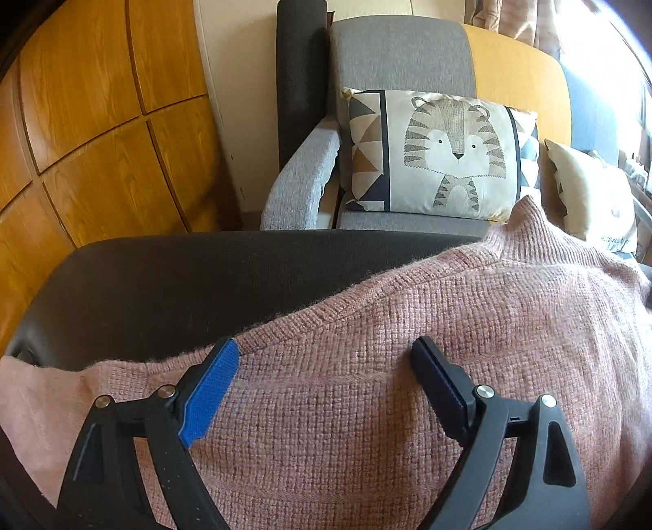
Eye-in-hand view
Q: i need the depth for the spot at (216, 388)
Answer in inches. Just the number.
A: 3.3
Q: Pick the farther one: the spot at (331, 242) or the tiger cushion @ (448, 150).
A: tiger cushion @ (448, 150)
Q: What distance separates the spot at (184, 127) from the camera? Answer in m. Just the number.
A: 0.671
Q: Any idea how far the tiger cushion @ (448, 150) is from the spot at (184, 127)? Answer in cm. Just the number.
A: 82.0
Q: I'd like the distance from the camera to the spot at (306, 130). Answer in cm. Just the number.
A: 65.7
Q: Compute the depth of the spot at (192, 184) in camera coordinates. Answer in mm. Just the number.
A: 784
